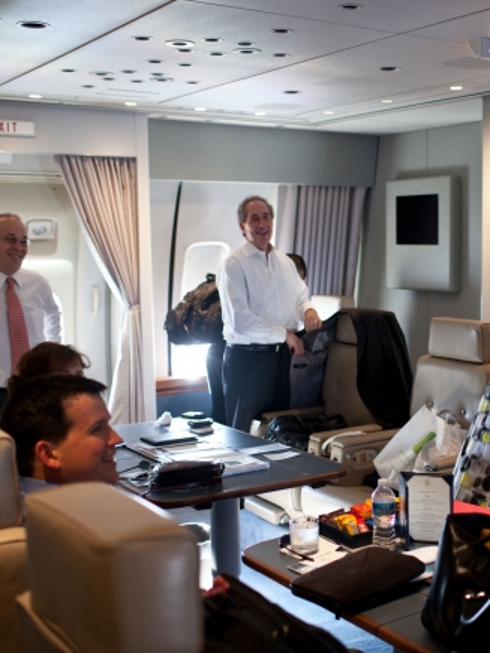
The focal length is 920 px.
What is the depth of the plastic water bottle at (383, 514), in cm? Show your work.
Edges: (383, 477), (384, 548)
Actual size ~ 22.2 cm
Size in pixels = sqrt((384 - 383)**2 + (548 - 477)**2) = 71 px
Depth = focal length * actual size / size in pixels = 920 * 22.2 / 71 = 287.7 cm
